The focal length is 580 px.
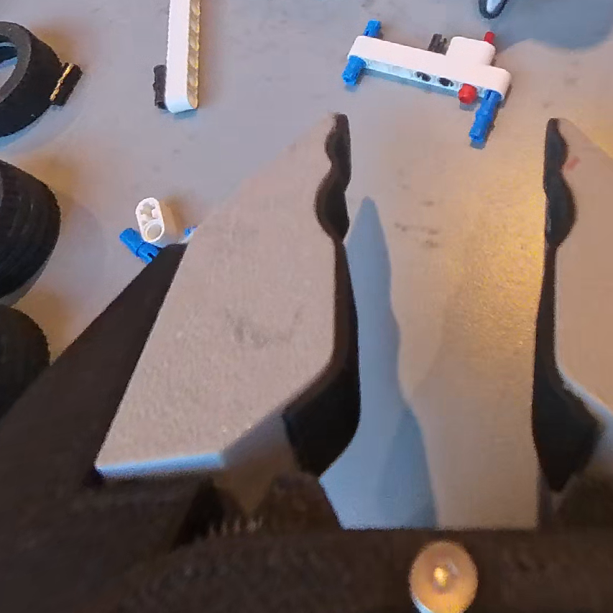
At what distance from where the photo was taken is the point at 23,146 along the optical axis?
0.228 meters

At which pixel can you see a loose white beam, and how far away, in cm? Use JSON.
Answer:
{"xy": [182, 45], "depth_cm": 20.5}

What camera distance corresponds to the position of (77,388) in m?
0.083

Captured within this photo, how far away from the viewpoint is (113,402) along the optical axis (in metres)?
0.080

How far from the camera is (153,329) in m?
0.088

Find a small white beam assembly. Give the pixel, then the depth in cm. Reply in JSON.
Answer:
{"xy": [427, 73], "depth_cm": 17.0}

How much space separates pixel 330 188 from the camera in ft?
0.348

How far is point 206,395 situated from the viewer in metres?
0.078

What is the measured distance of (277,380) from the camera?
0.078 m

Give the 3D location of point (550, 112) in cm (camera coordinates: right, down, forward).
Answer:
(7.5, -5.9, 15.9)

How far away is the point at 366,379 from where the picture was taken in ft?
0.546

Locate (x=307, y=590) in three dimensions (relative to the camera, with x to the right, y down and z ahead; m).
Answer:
(0.001, 0.023, 0.057)
